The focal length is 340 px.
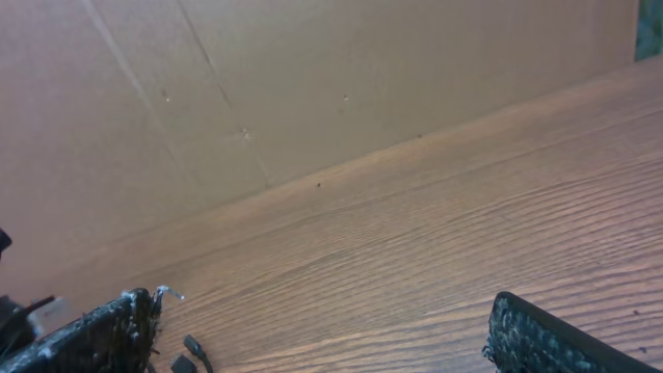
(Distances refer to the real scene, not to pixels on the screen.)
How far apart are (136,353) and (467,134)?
55.1cm

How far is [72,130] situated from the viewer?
23.78 inches

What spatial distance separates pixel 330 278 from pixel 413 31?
40.3cm

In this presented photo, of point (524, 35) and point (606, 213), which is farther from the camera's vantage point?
point (524, 35)

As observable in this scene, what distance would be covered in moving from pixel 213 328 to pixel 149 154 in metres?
0.40

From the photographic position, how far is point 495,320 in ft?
0.31

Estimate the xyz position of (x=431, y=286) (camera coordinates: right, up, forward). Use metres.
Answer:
(0.093, -0.092, 0.313)

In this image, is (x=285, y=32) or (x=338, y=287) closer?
(x=338, y=287)

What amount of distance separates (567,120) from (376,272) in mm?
357

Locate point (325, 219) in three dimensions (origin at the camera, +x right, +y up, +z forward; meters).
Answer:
(-0.008, -0.047, 0.480)

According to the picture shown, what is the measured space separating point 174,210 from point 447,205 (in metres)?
0.53

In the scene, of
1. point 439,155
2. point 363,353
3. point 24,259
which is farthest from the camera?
point 24,259

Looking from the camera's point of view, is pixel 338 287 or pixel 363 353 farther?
pixel 338 287

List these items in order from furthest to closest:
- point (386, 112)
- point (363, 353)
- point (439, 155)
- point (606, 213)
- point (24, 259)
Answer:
point (24, 259) → point (386, 112) → point (439, 155) → point (606, 213) → point (363, 353)

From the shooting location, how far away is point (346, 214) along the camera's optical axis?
47.1 centimetres

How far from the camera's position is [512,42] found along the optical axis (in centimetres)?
53.6

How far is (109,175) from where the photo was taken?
644mm

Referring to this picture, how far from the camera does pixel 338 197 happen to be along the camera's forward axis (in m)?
0.52

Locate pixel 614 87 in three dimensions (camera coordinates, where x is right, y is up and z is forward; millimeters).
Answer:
(421, 147, 499)

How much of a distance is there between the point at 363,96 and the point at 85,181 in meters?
0.56

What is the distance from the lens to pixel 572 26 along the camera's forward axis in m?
0.52

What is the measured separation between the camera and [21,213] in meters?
0.68

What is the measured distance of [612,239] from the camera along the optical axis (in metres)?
0.28
